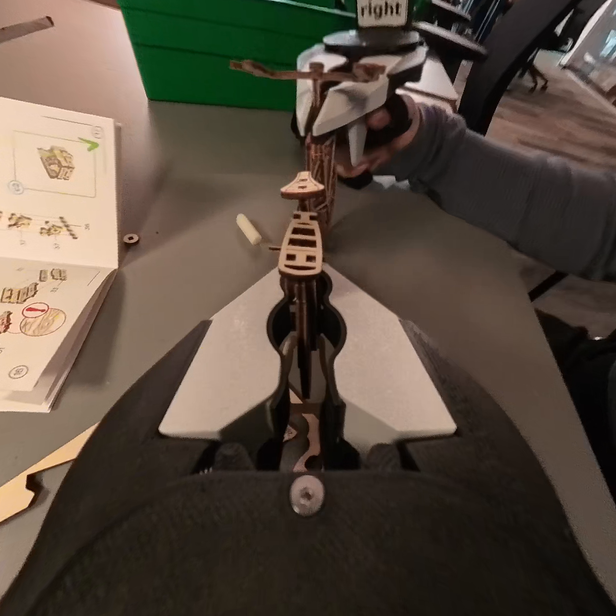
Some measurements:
Q1. How much depth separates the spot at pixel (428, 367) from the spot at pixel (149, 213) (millimeters)? Format: JSON
A1. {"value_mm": 143}

Q2. In this picture, how far from the camera is the spot at pixel (174, 441) (millimeters)? Format: JSON
A2. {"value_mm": 64}

Q3. From this vantage point, how far off is the spot at pixel (527, 73) (millimeters)? Format: JSON
A3. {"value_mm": 3947}

Q4. How far into the scene is the spot at pixel (380, 143), counting from the camera (millimeters)? Format: JSON
A4. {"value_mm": 228}

Q5. Distance from camera: which is greater, the spot at pixel (88, 97) or the spot at pixel (526, 88)? Format: JSON
A5. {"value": "spot at pixel (526, 88)"}

Q6. Give an estimate of the distance between the spot at pixel (428, 367) and the spot at pixel (88, 97). In millimeters, please. Format: JSON
A6. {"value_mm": 407}

